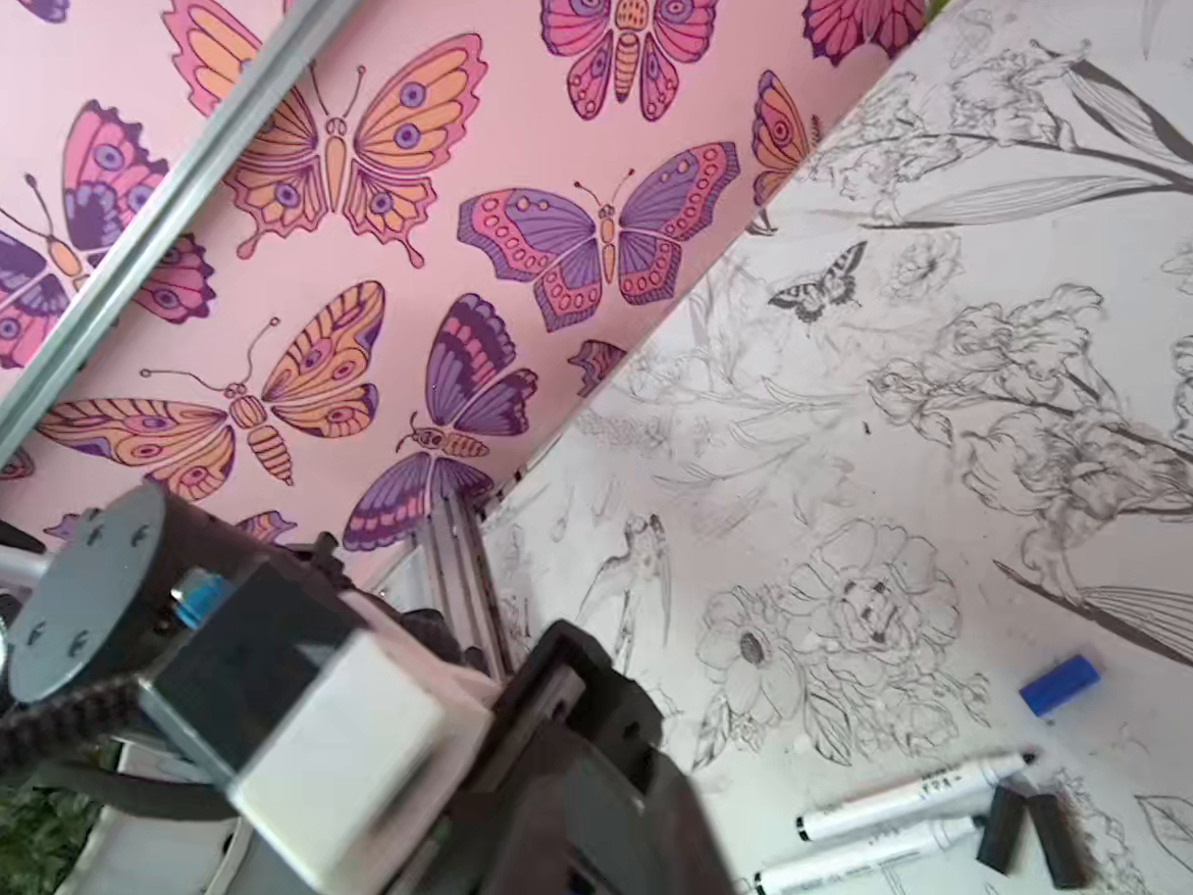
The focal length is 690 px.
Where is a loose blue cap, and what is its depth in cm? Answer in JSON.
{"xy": [1058, 683], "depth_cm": 33.4}
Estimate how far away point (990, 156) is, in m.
0.52
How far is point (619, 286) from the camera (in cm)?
75.1
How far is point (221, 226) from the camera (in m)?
0.60
